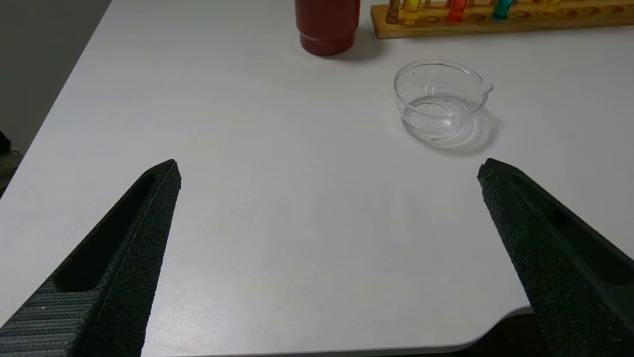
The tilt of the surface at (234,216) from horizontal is 0°.
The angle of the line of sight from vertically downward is 38°.
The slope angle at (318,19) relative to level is 88°.
